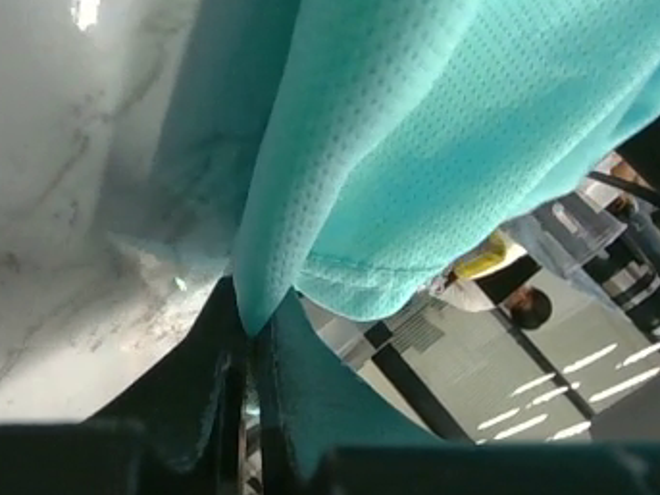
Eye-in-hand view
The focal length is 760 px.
[request] Need the closer of the spot at pixel (464, 470) and the spot at pixel (62, 332) to the camera.
[reply] the spot at pixel (464, 470)
[request] How far from the camera would you say the spot at pixel (214, 27) is? A rough figure will do. Don't use digits.
[reply] seven centimetres
[request] Depth of the spot at pixel (553, 403) from the viewer? A rough figure will do. Don't use digits.
[reply] three hundred ninety-three centimetres
[request] What distance is the spot at pixel (526, 472) from the camera at? A rough figure will do. Don't use digits.
[reply] three centimetres
